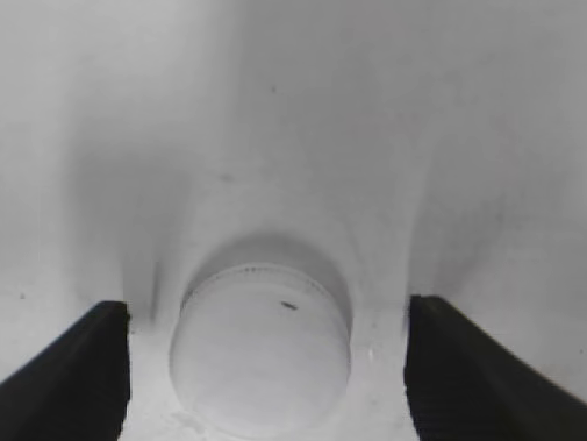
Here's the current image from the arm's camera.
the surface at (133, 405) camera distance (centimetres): 13.0
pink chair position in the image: not visible
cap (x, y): (262, 351)
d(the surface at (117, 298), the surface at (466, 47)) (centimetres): 8.5
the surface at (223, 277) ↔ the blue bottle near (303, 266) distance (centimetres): no blue bottle in view
